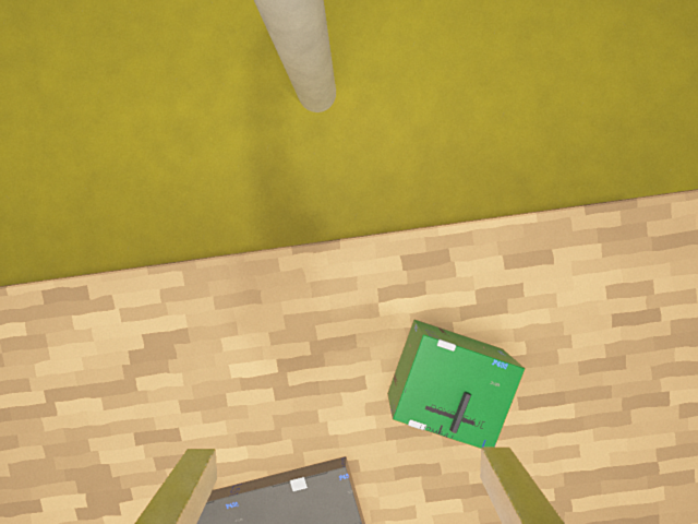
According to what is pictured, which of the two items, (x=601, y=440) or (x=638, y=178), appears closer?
(x=601, y=440)

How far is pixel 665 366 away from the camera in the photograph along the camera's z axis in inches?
18.53

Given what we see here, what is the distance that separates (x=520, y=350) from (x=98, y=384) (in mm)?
456

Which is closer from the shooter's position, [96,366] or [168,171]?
[96,366]

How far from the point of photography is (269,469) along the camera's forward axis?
1.597ft

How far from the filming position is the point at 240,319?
471mm

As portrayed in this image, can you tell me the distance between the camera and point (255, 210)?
107.3 cm

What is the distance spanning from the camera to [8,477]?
0.491m

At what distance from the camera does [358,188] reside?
1065 mm

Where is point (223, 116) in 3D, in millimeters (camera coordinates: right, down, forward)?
(-300, -347, 1052)

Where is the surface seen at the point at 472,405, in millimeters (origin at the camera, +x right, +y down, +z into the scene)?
(115, 133, 411)

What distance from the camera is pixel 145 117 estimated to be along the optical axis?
1054 mm

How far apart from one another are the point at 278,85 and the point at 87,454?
848 mm

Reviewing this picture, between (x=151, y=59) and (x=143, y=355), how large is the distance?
2.770 ft

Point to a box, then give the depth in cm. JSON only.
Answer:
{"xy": [445, 380], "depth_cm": 40.9}

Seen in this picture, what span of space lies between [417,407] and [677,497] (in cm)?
33.0

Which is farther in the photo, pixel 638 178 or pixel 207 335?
pixel 638 178

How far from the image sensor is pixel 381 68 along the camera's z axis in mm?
1038
